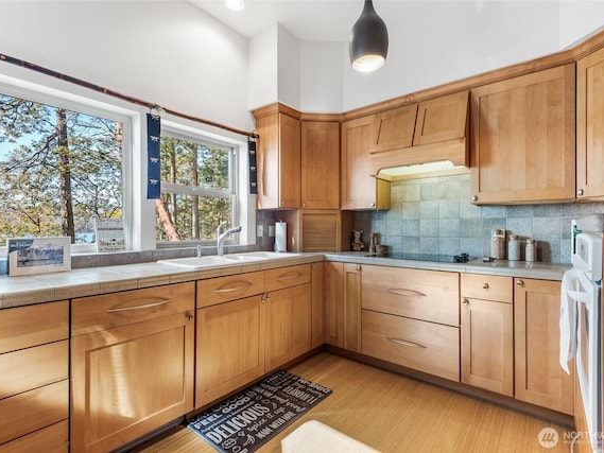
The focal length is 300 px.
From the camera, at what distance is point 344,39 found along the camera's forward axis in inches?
117

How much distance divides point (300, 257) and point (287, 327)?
0.57 metres

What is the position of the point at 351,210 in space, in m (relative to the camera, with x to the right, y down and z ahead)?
(0.51, -0.16, 3.09)

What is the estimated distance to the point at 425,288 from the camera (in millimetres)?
2226

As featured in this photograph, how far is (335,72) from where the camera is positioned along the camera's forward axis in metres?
2.99

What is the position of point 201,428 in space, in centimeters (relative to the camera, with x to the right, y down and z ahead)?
(-58, 117, 174)

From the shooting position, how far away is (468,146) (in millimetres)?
2319

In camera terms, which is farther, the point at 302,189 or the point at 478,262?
the point at 302,189

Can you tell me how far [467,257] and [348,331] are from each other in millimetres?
1140

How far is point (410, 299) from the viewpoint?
2.29 m

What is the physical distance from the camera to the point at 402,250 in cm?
297

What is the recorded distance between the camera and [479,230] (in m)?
2.56

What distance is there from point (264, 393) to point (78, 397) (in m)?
1.16

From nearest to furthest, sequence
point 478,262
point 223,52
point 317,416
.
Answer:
point 317,416, point 478,262, point 223,52

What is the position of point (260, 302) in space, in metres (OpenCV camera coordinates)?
(-0.30, 0.55, 2.16)

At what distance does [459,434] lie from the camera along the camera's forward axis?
1.73m

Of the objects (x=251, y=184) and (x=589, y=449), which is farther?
(x=251, y=184)

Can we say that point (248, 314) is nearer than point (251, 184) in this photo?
Yes

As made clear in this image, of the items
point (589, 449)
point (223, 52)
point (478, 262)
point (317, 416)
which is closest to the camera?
point (589, 449)

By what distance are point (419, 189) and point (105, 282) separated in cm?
258

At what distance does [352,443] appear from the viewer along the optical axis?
163 centimetres

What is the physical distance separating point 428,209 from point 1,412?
2.98 m

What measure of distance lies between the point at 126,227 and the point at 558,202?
3086mm
